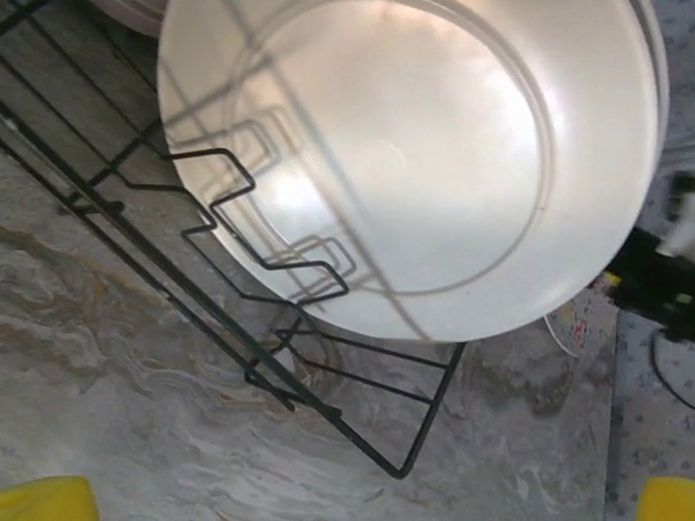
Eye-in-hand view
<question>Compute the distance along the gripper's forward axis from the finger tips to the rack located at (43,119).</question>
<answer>I'd say 22.9 cm.</answer>
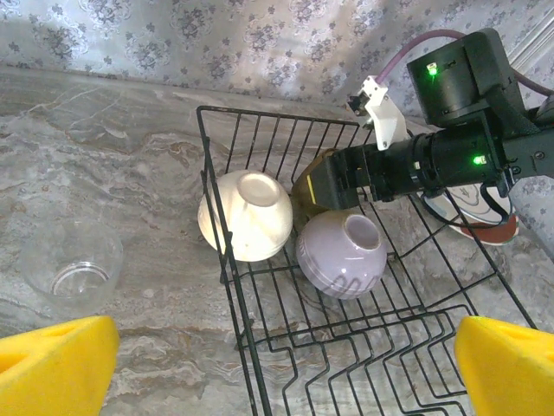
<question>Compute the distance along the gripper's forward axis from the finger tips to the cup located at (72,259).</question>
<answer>I'd say 22.1 cm.</answer>
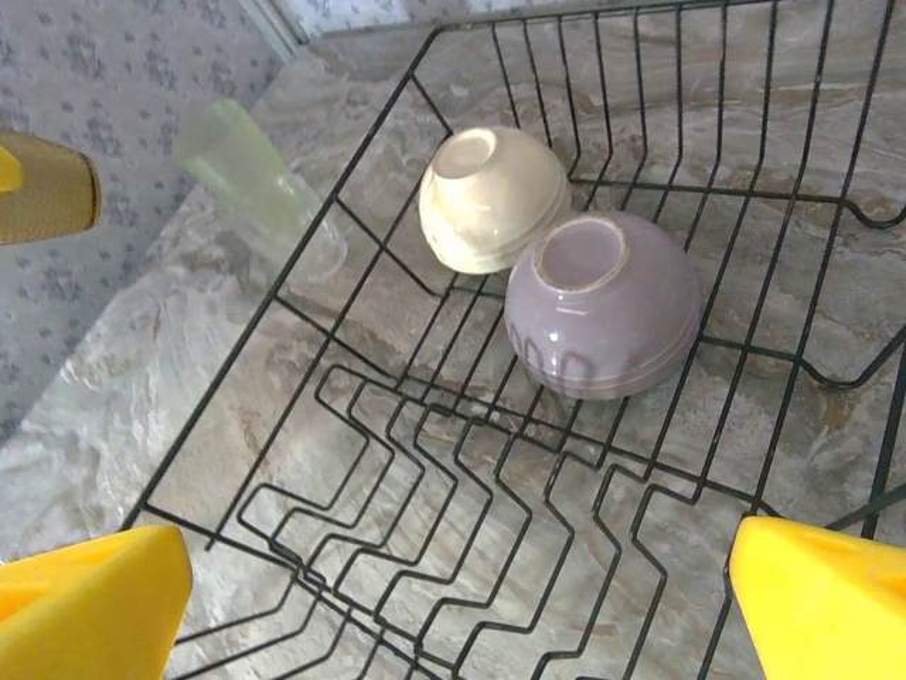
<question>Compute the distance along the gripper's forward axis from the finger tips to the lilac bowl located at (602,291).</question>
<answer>I'd say 19.3 cm.</answer>
